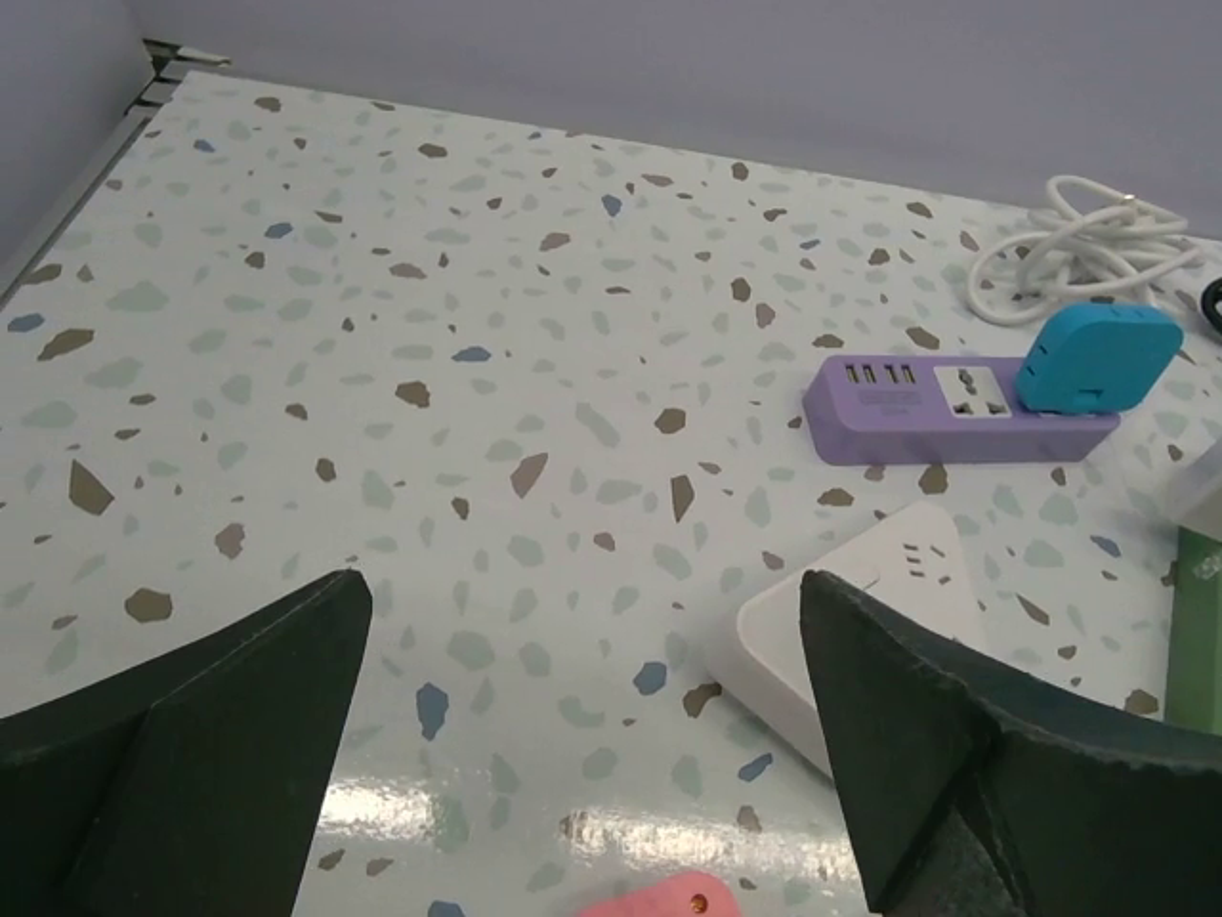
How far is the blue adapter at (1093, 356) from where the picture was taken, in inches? It's about 13.8 in away.
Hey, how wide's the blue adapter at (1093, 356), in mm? roughly 68 mm
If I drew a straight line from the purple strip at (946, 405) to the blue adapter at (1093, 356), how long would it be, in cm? Just about 6.8 cm.
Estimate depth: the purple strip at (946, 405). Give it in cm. Looks like 37.3 cm.
